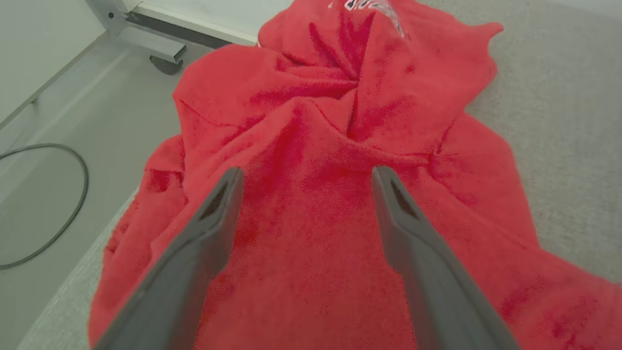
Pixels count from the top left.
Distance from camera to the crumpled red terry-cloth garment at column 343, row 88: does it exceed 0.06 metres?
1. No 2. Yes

2

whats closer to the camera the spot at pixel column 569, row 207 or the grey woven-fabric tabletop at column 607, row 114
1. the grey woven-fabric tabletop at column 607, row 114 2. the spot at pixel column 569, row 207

2

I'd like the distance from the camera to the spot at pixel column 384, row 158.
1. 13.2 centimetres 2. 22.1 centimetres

1

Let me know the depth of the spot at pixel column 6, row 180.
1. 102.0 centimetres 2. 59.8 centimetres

2

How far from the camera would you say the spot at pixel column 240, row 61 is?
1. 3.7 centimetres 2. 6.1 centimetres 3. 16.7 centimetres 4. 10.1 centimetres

3

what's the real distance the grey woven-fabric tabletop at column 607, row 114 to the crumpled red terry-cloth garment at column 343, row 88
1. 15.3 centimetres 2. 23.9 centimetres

1

